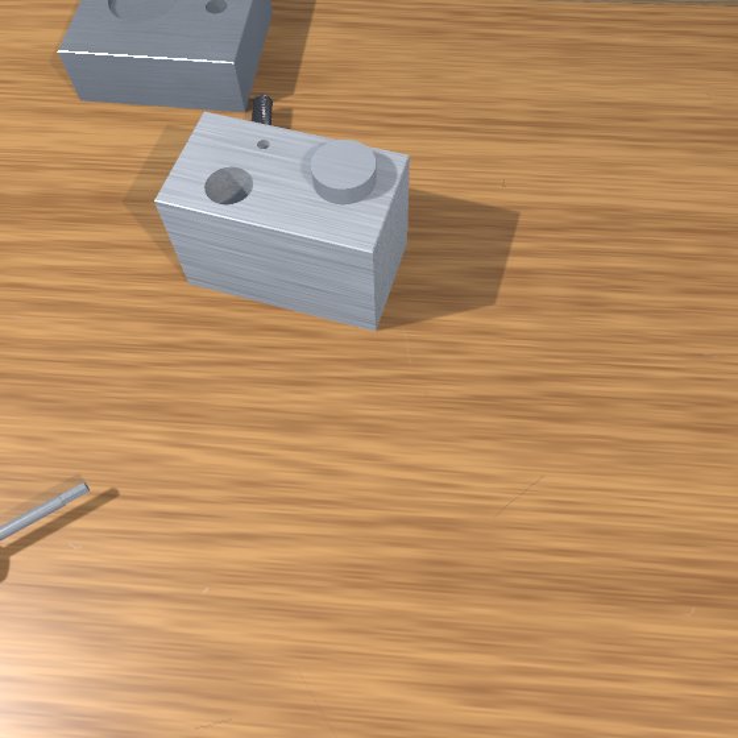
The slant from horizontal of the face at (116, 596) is 0 degrees.
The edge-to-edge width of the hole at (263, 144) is 0.2 inches.
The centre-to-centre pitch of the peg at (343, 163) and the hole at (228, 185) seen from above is 1.8 inches.
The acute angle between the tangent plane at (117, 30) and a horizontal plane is 0 degrees.
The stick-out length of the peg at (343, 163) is 0.3 inches.
